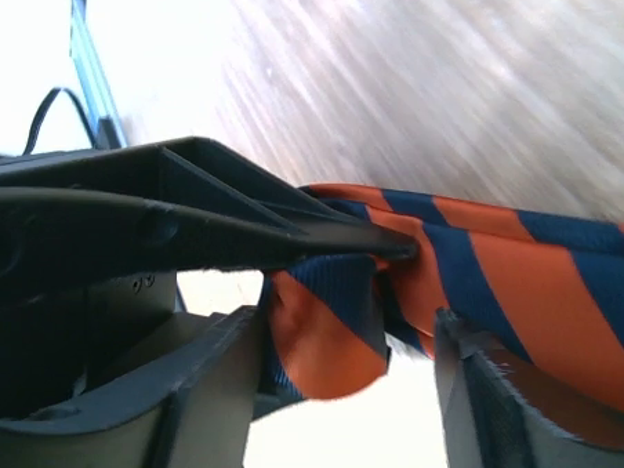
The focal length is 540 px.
Question: Looking at this photo, what's the depth of point [253, 307]?
Answer: 5.7 inches

Question: What's the distance to point [94, 351] from the camera position?
Answer: 6.0 inches

Question: Distance of point [49, 26] from camera < 19 inches?
Answer: no

Question: When you look at this photo, can you tell me which of the two, point [559, 311] or point [367, 278], is positioned farther away from the camera that took it?
Answer: point [367, 278]

